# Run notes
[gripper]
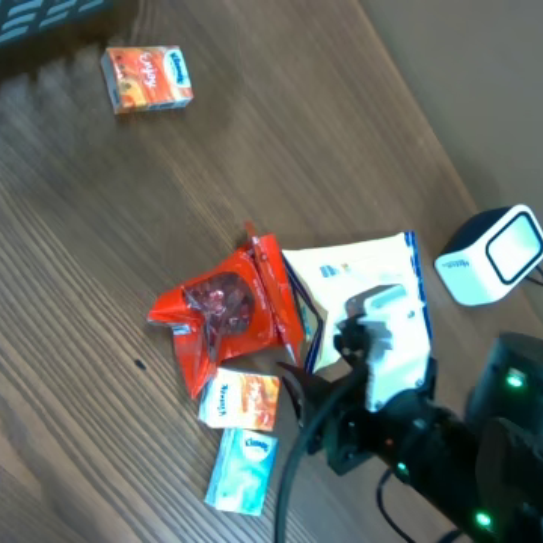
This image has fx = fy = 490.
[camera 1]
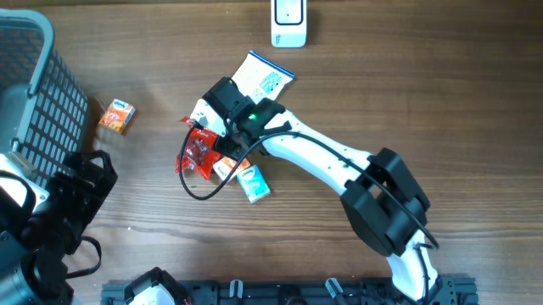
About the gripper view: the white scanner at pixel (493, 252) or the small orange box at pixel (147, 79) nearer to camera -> small orange box
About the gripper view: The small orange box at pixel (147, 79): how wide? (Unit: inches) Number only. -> 3
